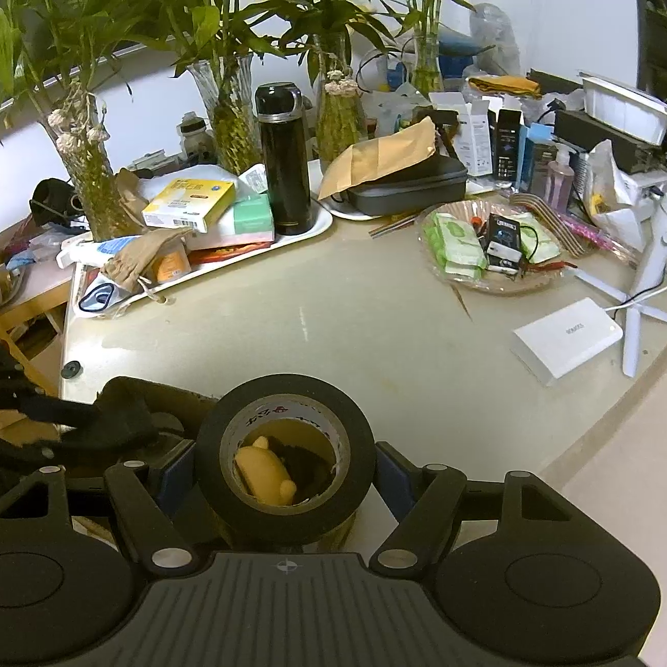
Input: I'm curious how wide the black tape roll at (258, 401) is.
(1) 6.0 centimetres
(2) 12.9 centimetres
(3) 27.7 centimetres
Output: 1
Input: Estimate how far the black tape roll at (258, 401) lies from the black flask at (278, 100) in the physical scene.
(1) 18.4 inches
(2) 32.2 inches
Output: 1
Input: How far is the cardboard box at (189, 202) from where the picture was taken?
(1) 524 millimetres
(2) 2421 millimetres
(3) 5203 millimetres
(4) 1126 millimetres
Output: 1
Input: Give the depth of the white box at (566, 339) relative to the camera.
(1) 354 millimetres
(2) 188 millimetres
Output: 1
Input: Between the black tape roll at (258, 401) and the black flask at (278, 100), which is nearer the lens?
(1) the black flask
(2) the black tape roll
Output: 2
